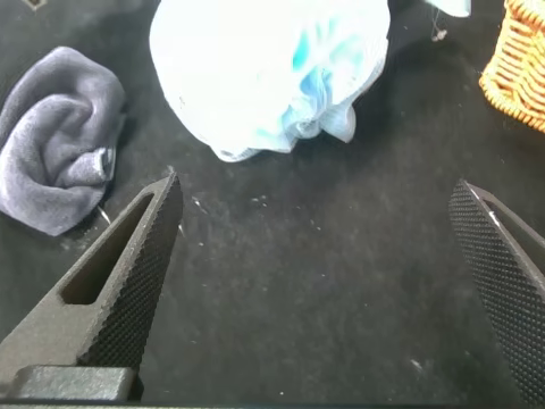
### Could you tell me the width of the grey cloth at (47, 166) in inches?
Best guess: 3.5in.

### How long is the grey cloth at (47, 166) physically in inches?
It comes to about 5.0in.

